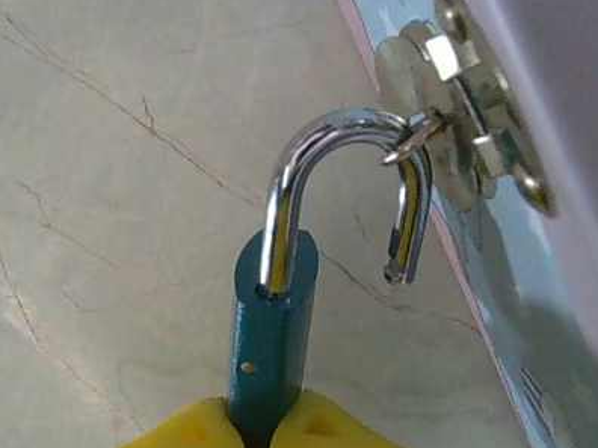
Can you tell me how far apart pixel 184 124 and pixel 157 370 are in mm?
51

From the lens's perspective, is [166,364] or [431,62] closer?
[431,62]

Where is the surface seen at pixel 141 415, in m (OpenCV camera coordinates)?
(-0.033, 0.040, 0.122)

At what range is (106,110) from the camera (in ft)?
0.378

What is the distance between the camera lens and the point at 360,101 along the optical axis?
115mm

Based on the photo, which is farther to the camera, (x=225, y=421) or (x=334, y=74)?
(x=334, y=74)

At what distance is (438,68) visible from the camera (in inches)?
2.47

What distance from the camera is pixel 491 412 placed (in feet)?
0.400

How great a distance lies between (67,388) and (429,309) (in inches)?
3.00

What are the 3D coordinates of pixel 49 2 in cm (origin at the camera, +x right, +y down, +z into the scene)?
(-5.0, -4.4, 11.3)

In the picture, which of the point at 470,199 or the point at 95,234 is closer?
the point at 470,199

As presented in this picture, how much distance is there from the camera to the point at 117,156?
0.381 ft

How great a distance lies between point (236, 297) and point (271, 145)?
0.147ft

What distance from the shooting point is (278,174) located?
7.4 centimetres

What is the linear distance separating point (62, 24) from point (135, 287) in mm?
55

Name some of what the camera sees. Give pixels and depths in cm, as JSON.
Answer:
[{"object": "shiny curved metal shackle", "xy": [286, 204], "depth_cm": 7.4}, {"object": "brass-coloured hasp", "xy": [473, 127], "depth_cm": 6.3}, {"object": "small padlock", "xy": [266, 340], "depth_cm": 8.0}]

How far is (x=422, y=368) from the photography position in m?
0.121

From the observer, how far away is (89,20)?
0.372ft
